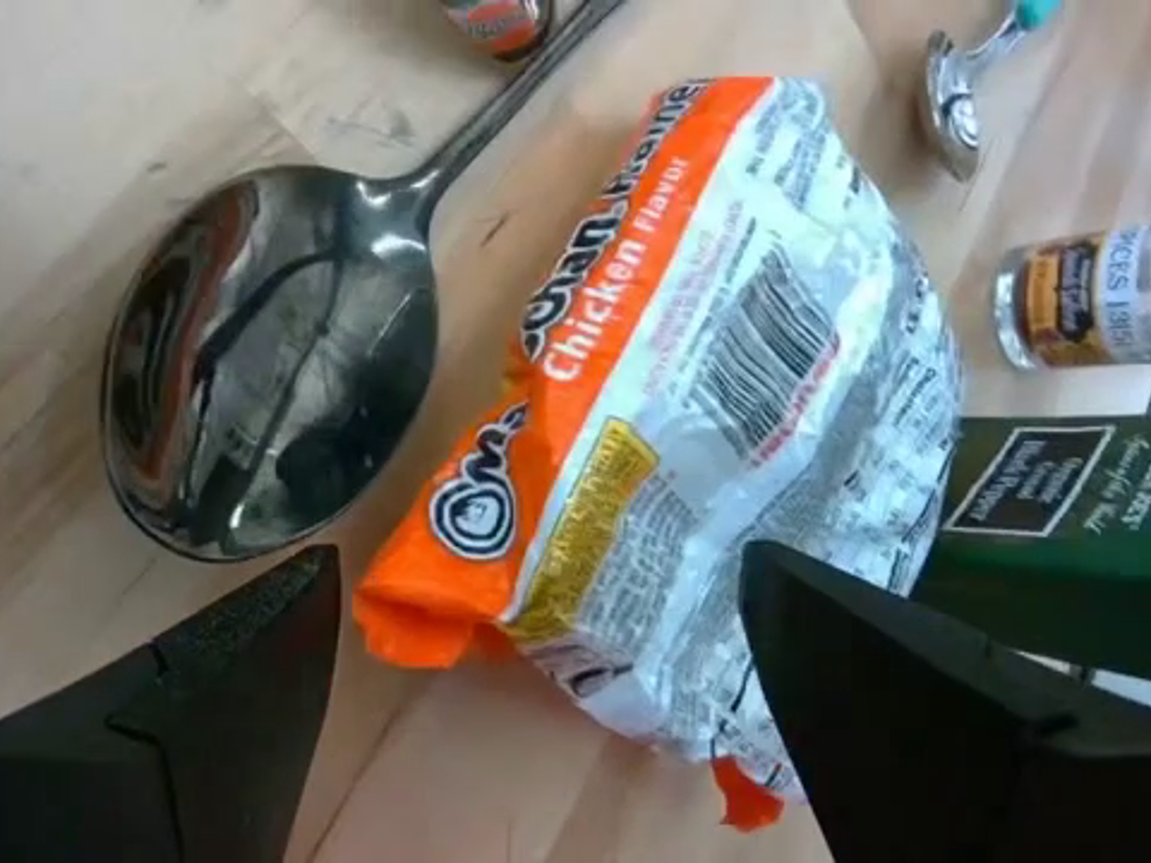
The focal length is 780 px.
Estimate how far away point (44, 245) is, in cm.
10.4
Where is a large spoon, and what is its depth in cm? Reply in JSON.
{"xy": [264, 360], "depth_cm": 9.2}
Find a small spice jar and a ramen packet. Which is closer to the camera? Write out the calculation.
Small spice jar: pixel (1116, 286), depth ≈ 21.6 cm
Ramen packet: pixel (696, 382), depth ≈ 11.6 cm
Compare the depths: 11.6 < 21.6
Answer: ramen packet
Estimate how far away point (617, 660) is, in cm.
11.8
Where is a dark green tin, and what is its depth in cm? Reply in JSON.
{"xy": [1077, 540], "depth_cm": 15.5}
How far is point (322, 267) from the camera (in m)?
0.100
